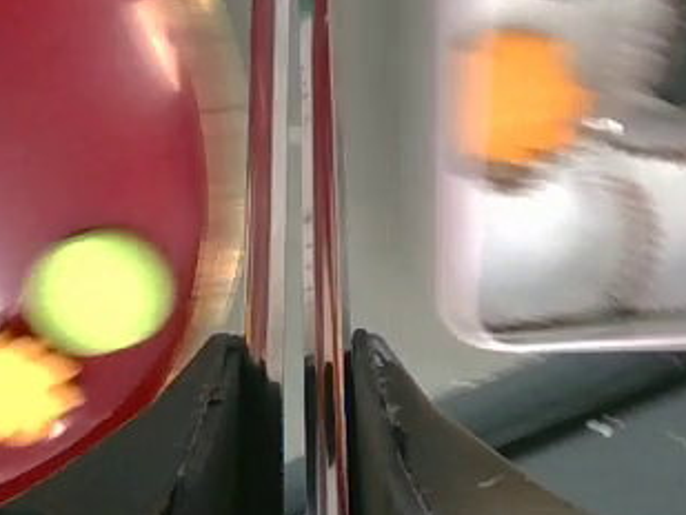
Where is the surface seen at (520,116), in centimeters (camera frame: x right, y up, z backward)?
(5.6, 4.5, -28.0)

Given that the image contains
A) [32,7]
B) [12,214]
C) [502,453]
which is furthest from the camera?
[502,453]

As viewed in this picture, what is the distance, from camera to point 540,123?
27.9 cm

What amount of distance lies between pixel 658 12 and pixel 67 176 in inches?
7.91

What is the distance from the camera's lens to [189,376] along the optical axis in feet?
0.402

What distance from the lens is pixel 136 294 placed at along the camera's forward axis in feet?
0.998

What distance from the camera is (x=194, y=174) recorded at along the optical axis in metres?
0.299

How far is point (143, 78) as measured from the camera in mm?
286

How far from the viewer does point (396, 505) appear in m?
0.079

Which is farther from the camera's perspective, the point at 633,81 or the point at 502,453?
the point at 502,453

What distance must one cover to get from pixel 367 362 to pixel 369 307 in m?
0.200

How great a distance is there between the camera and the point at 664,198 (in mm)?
294

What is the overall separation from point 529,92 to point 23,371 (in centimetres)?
19.8

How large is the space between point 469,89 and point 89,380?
0.561 ft

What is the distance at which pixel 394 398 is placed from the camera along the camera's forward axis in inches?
4.39

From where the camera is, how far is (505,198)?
286mm

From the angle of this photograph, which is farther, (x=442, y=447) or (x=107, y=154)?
(x=107, y=154)

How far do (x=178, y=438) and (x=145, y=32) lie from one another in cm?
21.2

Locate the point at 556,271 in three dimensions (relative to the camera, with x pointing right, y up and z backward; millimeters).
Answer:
(71, -5, -295)

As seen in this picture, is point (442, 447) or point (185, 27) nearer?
point (442, 447)

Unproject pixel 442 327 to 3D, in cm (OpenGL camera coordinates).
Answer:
(3.7, -2.6, -33.4)

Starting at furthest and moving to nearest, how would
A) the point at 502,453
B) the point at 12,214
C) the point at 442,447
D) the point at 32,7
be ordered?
1. the point at 502,453
2. the point at 12,214
3. the point at 32,7
4. the point at 442,447

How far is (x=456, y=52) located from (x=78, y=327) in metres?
0.161
